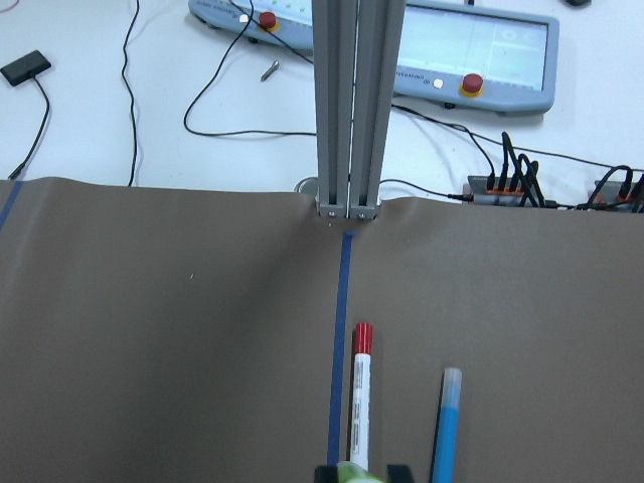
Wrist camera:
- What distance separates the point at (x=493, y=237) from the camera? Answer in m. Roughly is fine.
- 0.51 m.
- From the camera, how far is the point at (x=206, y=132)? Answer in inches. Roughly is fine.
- 29 in.
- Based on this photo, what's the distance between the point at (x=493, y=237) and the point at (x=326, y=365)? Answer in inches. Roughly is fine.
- 9 in.
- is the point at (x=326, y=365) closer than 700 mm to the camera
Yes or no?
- Yes.
